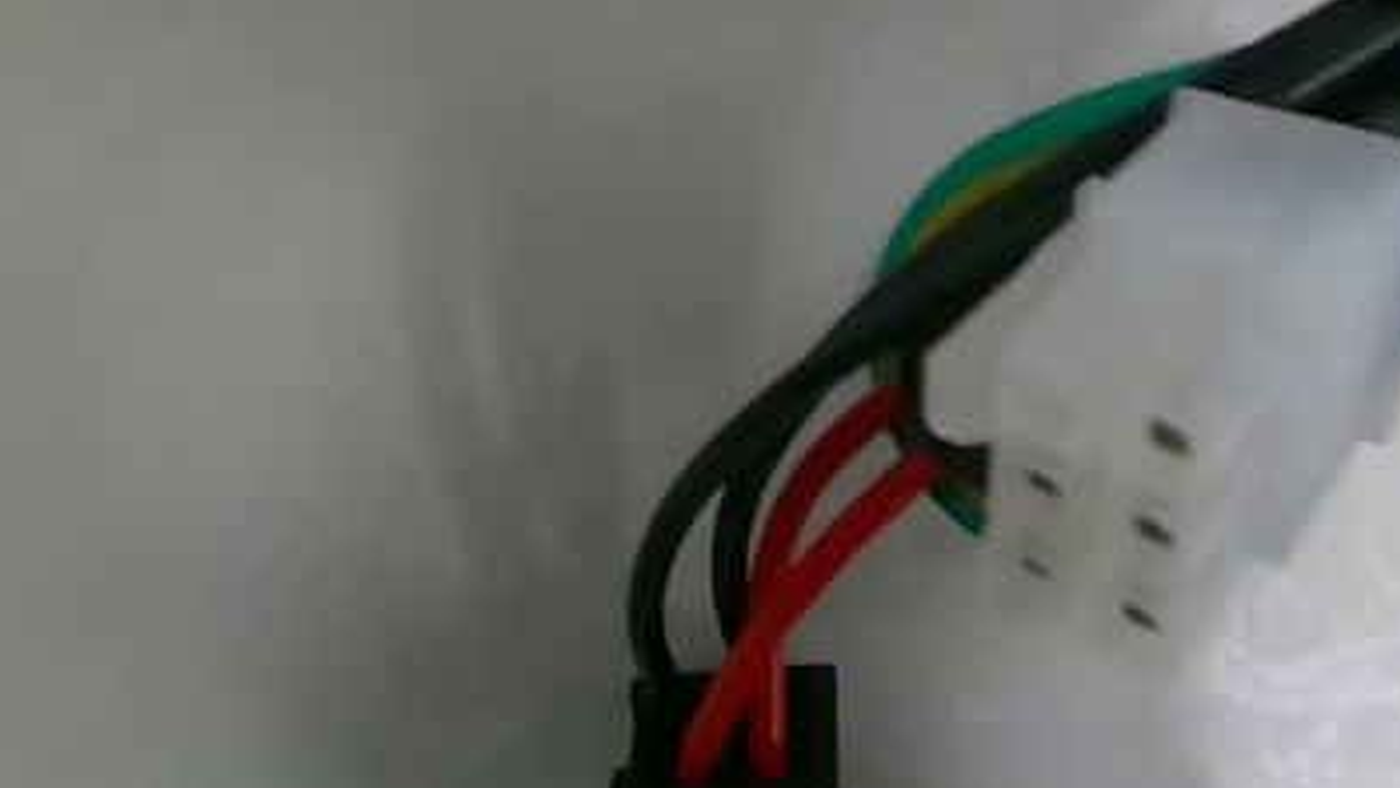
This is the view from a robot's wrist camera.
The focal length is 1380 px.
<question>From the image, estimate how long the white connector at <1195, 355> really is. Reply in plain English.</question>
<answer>I make the white connector at <1195, 355> about 2.3 centimetres.</answer>
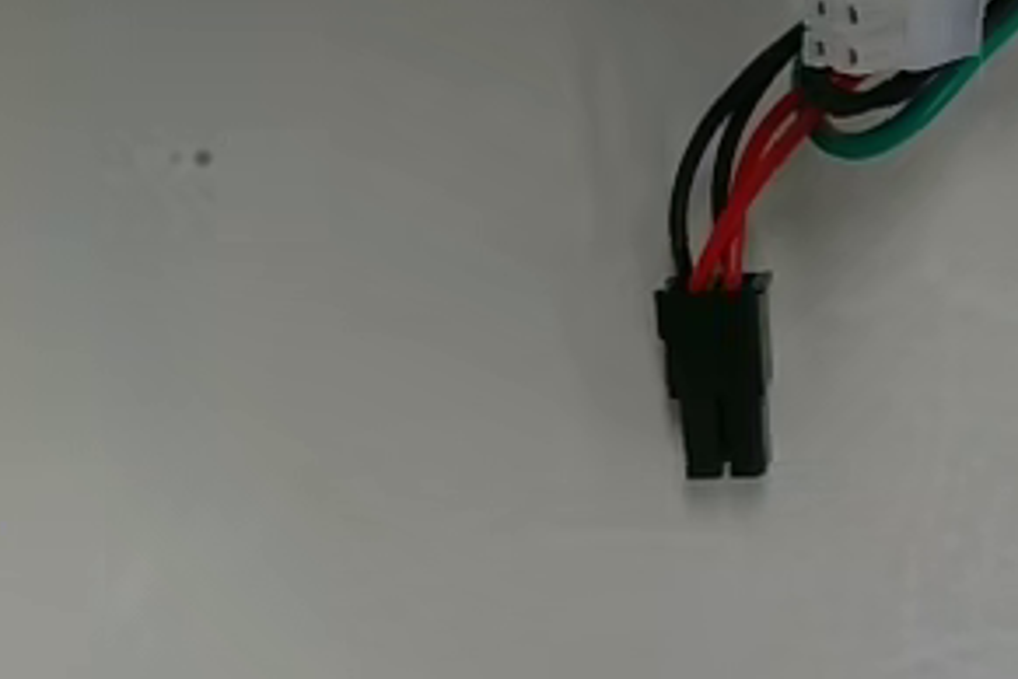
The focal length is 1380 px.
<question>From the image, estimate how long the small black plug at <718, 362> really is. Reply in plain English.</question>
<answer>I make the small black plug at <718, 362> about 2.5 centimetres.</answer>
